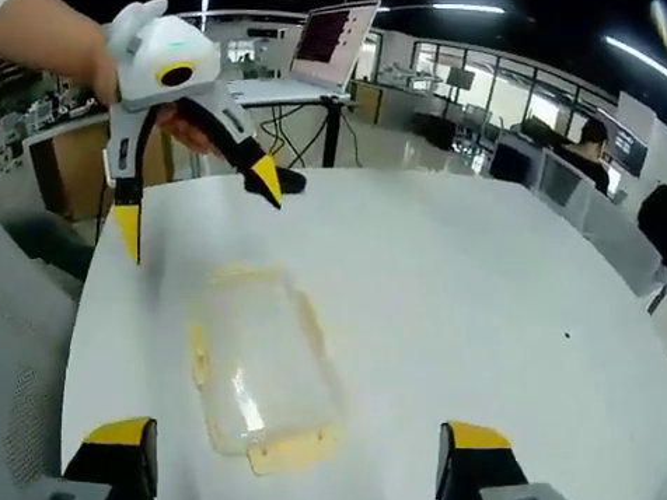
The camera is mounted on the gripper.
Where in the image can you see any container?
[259, 364]
The spot at [514, 146] — depth? Round it.
roughly 352 centimeters
Find a raised laptop and give the pixel.
[327, 42]
